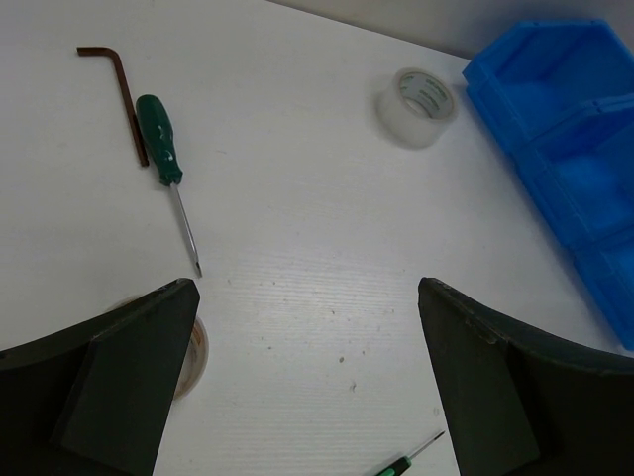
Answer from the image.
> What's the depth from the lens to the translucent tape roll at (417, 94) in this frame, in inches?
21.3 inches
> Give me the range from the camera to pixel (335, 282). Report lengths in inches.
15.8 inches
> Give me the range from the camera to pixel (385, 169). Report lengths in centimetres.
48.3 centimetres
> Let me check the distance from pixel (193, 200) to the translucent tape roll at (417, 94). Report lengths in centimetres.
34.7 centimetres
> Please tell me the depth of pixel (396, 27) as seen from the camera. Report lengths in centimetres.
58.6 centimetres
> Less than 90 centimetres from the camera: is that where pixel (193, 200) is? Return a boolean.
True
